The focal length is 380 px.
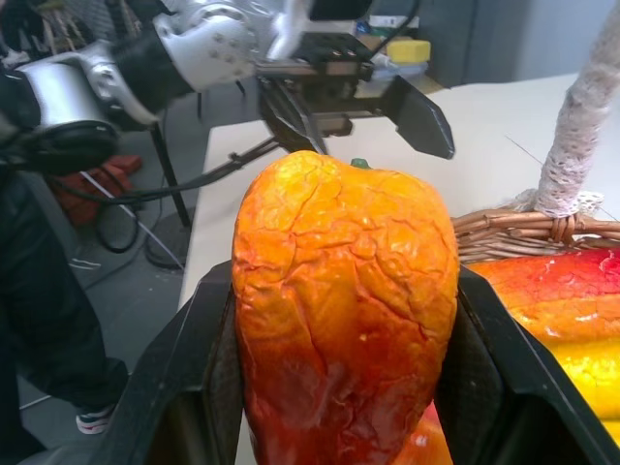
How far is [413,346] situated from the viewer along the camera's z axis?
0.063 meters

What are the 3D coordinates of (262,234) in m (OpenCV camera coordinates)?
(-0.007, 0.001, 0.065)

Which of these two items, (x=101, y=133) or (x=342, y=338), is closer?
(x=342, y=338)

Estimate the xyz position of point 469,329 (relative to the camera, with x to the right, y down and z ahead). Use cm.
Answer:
(2.7, 1.6, 6.2)

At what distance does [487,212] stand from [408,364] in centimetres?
18.7

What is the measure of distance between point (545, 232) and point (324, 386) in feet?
0.682

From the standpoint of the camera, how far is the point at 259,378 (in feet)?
0.216

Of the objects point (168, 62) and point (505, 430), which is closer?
point (505, 430)

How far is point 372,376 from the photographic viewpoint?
2.50 inches

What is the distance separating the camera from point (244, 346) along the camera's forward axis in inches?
2.58

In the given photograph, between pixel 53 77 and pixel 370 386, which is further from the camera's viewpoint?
pixel 53 77

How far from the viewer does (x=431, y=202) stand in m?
0.071

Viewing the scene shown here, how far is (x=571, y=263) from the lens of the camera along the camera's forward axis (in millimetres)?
203

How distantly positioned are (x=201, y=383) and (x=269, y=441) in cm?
2.4

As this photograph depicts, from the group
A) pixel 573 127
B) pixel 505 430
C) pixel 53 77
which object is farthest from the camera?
pixel 53 77

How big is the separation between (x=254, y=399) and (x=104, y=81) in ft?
0.882

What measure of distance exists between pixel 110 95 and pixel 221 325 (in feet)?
0.863

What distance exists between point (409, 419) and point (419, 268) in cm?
2.9

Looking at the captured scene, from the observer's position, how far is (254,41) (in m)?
0.251

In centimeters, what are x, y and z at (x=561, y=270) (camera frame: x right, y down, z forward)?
(13.5, 2.1, 20.0)

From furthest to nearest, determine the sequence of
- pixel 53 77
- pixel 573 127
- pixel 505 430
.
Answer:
pixel 53 77, pixel 573 127, pixel 505 430

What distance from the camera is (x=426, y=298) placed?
6.2 cm

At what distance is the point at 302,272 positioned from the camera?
0.204ft
